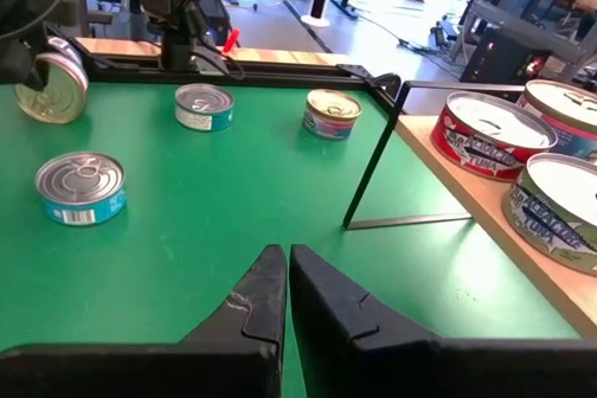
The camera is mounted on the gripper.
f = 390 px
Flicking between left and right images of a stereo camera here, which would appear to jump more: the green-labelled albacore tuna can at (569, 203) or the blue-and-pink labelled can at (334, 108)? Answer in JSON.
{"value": "the green-labelled albacore tuna can"}
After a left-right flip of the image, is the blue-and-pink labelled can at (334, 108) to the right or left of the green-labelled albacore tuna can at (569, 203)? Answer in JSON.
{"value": "right"}
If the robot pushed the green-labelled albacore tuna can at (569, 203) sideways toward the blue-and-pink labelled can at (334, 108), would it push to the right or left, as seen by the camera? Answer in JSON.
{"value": "left"}
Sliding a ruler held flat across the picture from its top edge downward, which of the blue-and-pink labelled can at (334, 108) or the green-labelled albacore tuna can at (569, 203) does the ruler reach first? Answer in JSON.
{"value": "the blue-and-pink labelled can"}
